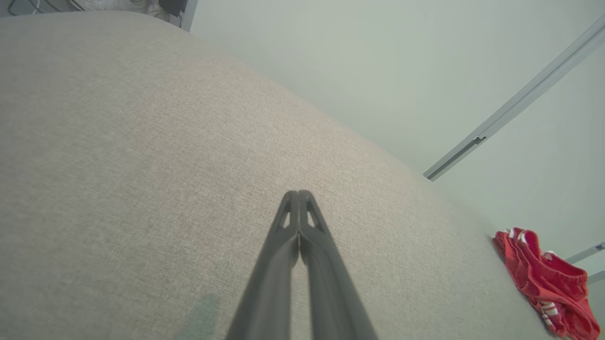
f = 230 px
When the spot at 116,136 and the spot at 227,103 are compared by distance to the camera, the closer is the spot at 116,136.
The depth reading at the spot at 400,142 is 826 millimeters.
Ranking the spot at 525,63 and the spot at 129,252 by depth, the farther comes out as the spot at 525,63.
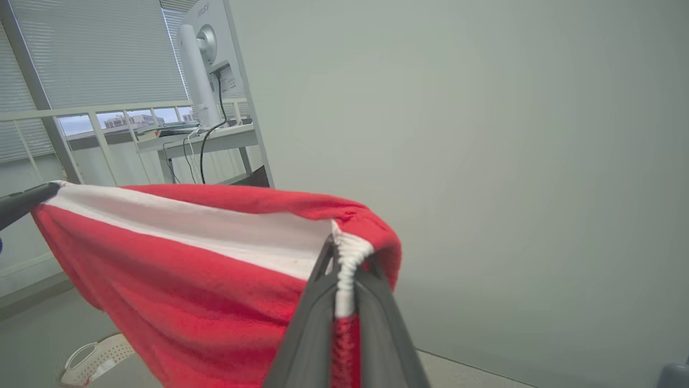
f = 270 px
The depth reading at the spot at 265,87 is 622 millimeters.
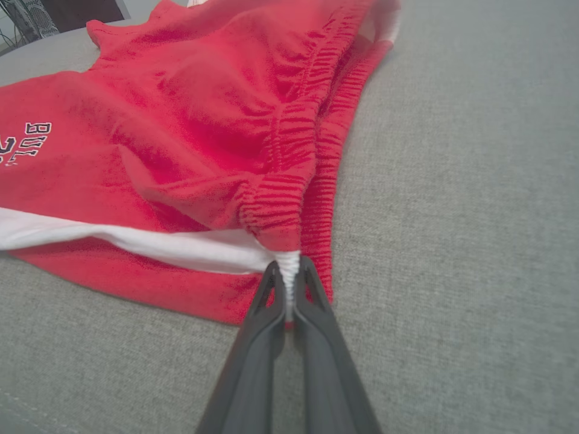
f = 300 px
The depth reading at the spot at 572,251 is 96 millimeters.
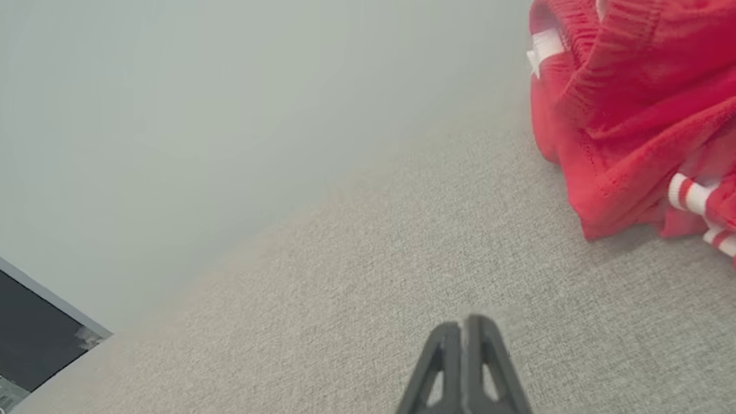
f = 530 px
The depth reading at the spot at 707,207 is 158 millimeters.
